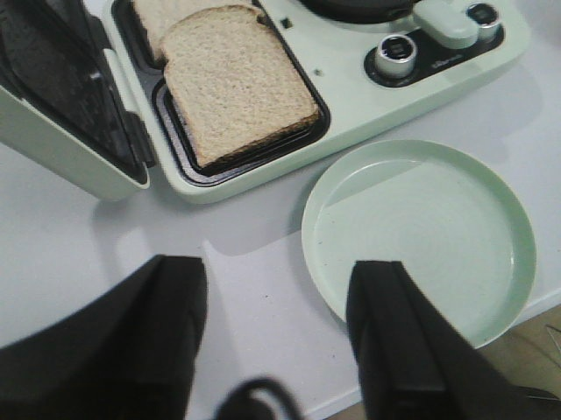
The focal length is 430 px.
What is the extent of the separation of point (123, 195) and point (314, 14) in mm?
253

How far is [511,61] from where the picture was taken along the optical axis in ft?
1.247

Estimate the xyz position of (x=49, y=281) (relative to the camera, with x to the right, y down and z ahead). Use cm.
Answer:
(-20.5, 8.0, 38.4)

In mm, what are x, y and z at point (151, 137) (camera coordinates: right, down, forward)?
(-112, -46, 373)

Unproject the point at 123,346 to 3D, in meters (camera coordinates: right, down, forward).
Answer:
(-0.029, 0.029, 0.080)

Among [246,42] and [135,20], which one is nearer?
[246,42]

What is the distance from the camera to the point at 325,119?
36.3cm

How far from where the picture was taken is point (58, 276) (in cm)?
38.5

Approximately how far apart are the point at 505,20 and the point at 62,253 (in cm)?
45.5

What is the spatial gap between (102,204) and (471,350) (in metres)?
0.393

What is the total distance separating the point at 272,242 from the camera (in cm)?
38.1

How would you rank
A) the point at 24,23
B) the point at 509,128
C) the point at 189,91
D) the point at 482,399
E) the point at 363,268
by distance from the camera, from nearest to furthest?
the point at 482,399 → the point at 363,268 → the point at 24,23 → the point at 189,91 → the point at 509,128

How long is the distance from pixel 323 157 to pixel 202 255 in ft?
0.455

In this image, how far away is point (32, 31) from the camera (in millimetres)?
281

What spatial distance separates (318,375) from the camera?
1.092ft

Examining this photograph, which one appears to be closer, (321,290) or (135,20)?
(321,290)

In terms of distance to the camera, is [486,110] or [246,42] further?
[486,110]

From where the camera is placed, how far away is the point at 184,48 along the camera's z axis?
38.1 cm

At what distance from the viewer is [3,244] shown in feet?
1.320

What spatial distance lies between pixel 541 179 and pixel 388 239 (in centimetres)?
15.1

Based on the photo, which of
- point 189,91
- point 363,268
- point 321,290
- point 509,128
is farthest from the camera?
point 509,128

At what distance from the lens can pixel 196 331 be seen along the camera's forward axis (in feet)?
0.338

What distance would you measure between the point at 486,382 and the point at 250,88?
0.324m
